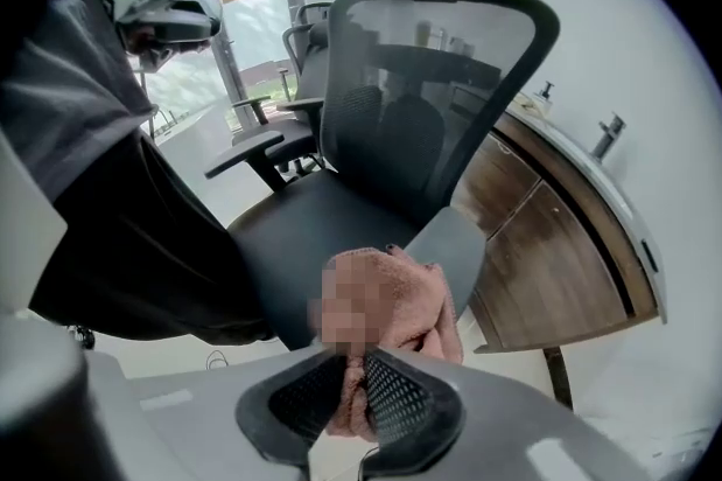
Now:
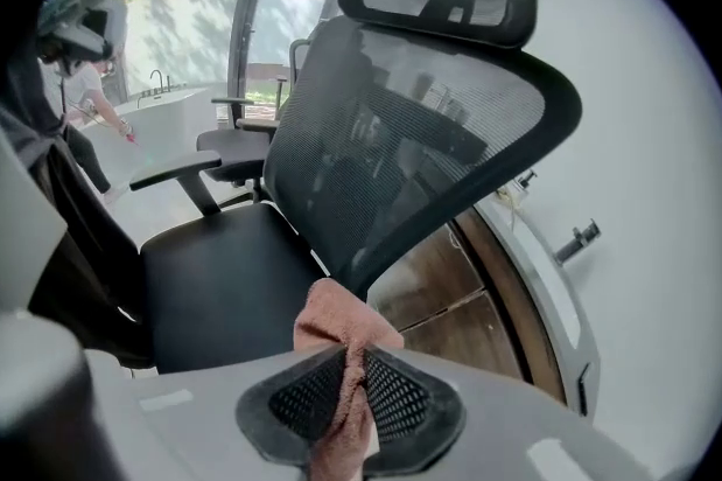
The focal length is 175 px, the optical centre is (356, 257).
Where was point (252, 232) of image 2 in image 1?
[322, 193]
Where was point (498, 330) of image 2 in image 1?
[563, 209]
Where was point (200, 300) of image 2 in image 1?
[299, 254]
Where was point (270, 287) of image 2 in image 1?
[358, 228]
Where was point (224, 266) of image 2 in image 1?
[311, 223]
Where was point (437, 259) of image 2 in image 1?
[495, 170]
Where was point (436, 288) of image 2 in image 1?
[501, 196]
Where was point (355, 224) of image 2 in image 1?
[426, 142]
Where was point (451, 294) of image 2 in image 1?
[516, 195]
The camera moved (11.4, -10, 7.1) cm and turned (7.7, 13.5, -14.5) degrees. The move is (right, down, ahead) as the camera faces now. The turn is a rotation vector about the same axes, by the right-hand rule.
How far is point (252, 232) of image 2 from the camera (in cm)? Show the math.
Same point in image 1: (322, 193)
Lens distortion: too large to triangulate
Depth by eye ~ 46.1 cm
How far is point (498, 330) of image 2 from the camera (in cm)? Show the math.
Same point in image 1: (563, 209)
Lens distortion: too large to triangulate
Depth by eye ~ 27.2 cm
